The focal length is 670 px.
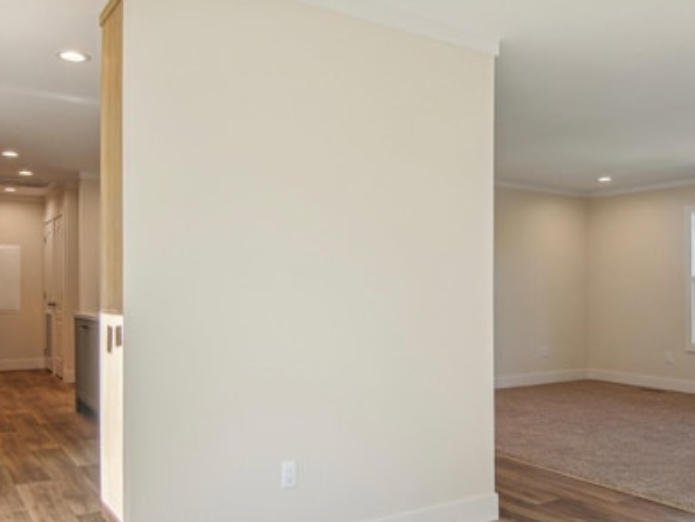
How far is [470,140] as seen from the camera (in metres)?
3.31

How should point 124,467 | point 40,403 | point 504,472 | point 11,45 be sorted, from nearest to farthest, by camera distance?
1. point 124,467
2. point 11,45
3. point 504,472
4. point 40,403

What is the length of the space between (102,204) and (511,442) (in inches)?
141

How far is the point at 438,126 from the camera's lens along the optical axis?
3185 millimetres

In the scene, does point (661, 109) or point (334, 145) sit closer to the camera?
point (334, 145)

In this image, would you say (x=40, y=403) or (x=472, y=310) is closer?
(x=472, y=310)

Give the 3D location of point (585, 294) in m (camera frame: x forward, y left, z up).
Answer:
(8.61, -2.98, -0.42)

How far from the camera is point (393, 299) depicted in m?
3.02

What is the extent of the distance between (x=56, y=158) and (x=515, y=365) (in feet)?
17.9

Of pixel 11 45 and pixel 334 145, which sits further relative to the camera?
pixel 11 45

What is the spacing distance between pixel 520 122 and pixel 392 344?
2.71 meters

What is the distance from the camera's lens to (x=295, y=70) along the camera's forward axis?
2742 millimetres

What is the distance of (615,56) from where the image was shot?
11.8 ft

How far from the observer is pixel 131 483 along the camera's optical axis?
7.60ft

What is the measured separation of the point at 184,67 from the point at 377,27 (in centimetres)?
95

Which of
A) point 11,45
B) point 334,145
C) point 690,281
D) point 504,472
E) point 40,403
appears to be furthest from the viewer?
point 690,281

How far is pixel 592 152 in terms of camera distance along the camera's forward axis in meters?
6.13

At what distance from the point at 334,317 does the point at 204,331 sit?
1.93ft

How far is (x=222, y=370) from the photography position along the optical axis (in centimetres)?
253

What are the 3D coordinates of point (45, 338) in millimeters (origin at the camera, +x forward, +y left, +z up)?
(8936, 4094, -1054)

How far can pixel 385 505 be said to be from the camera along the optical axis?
116 inches

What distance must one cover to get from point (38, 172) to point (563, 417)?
5.89 metres

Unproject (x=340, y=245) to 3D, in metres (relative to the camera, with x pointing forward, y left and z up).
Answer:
(2.85, 0.03, 0.06)
